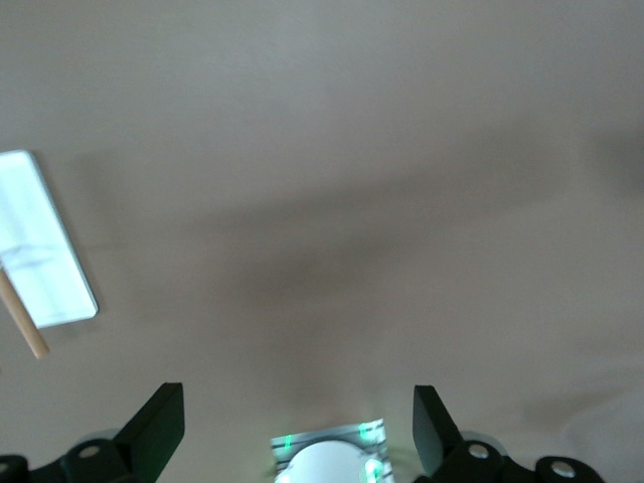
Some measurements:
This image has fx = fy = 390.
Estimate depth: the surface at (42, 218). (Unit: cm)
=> Depth: 51.6 cm.
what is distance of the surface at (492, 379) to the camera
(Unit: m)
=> I'd say 0.659 m.
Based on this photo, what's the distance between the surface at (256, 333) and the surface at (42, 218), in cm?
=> Estimated: 33.1 cm.
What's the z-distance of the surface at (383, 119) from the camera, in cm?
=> Its depth is about 50.5 cm.
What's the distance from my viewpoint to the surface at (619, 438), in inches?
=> Somewhere near 28.3 in.
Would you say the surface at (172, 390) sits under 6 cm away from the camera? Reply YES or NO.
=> NO
